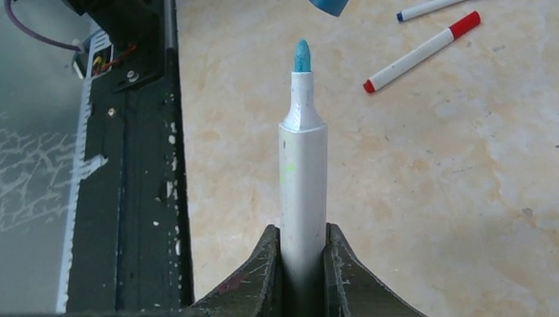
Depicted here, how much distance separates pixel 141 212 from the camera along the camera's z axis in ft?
1.346

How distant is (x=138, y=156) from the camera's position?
45.1cm

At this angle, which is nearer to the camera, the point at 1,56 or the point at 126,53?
the point at 126,53

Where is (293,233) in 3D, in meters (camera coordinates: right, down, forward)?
(0.004, 0.020, 0.109)

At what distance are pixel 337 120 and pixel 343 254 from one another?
0.911ft

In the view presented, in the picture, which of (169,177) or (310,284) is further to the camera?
(169,177)

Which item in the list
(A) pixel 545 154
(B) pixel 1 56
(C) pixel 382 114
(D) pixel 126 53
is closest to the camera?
(A) pixel 545 154

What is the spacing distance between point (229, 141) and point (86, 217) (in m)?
0.163

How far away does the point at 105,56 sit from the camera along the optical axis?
1.872 feet

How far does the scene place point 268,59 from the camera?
0.455m

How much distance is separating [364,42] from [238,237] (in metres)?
0.226

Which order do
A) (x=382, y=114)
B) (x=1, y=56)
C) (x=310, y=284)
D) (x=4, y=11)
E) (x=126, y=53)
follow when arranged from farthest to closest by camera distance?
(x=4, y=11) → (x=1, y=56) → (x=126, y=53) → (x=382, y=114) → (x=310, y=284)

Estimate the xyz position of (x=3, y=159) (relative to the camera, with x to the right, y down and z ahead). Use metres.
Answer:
(-0.336, 0.002, 0.538)

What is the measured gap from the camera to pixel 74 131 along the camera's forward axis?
0.512 m

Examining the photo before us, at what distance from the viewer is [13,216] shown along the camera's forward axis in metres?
0.475

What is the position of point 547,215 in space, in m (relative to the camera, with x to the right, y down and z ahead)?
(0.184, 0.039, 0.266)

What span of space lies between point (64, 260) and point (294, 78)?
39.4 centimetres

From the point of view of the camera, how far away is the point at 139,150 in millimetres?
455

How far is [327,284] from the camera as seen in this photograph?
9.2cm

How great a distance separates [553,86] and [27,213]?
1.727 feet

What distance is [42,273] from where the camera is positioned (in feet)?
1.363

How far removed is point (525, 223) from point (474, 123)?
92 millimetres

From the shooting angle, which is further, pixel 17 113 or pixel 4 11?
pixel 4 11
